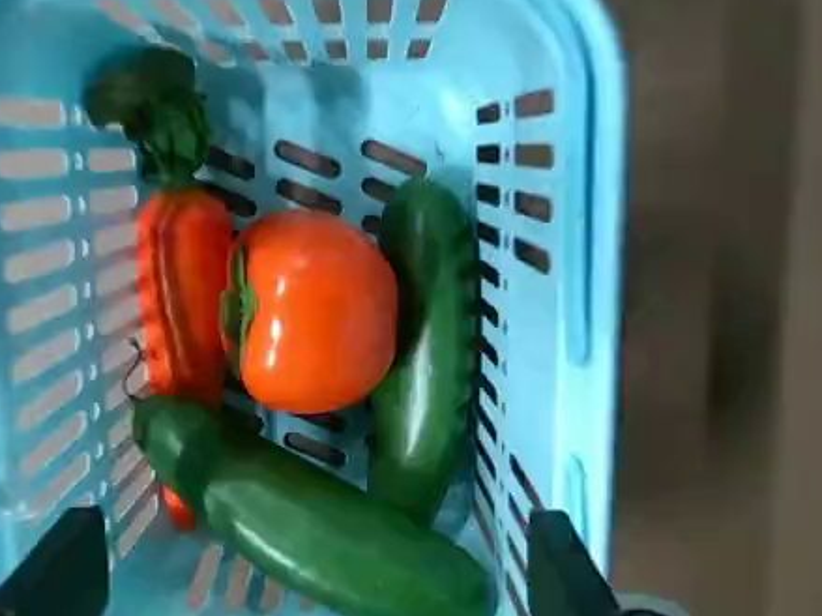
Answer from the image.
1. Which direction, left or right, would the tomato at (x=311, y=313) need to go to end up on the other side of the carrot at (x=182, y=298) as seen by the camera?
left
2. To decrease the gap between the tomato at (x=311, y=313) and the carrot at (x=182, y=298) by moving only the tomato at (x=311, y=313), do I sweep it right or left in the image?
left
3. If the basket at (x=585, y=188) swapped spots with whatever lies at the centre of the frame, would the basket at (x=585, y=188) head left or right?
left
